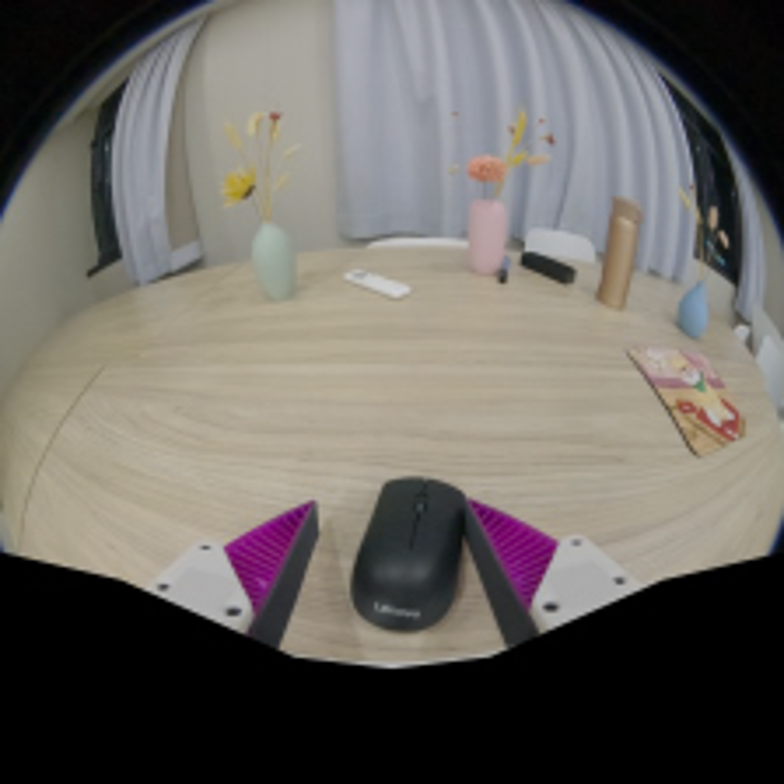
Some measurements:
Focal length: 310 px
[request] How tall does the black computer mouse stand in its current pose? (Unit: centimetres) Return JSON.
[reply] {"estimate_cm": 3.4}
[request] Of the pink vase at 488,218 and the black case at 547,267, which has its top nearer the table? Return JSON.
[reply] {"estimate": "black case"}
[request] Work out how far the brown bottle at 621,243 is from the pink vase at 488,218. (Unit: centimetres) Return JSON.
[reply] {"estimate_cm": 25.2}
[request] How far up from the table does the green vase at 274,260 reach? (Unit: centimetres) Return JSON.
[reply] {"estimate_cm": 12.7}
